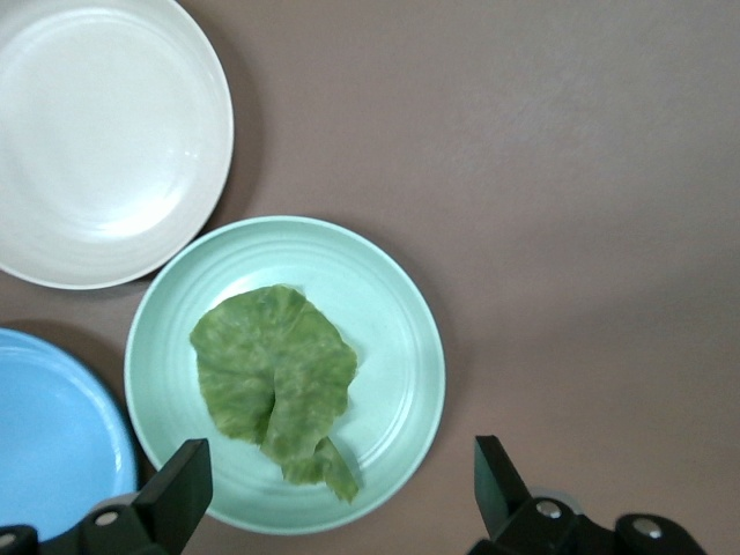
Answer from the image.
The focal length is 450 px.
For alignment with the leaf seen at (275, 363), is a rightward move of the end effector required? nope
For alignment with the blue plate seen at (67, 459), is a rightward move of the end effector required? nope
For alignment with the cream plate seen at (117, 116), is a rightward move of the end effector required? nope
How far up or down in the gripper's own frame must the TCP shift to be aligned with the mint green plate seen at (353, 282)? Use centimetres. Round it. 4 cm up
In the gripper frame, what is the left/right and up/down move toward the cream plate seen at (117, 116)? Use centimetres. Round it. 16 cm left and 15 cm up
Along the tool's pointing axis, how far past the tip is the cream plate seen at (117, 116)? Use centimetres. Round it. ~15 cm
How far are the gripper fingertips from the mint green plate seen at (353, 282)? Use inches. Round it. ~5 in
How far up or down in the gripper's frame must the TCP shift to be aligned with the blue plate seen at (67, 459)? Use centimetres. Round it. 8 cm down
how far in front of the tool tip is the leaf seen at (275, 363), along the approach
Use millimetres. ~117 mm
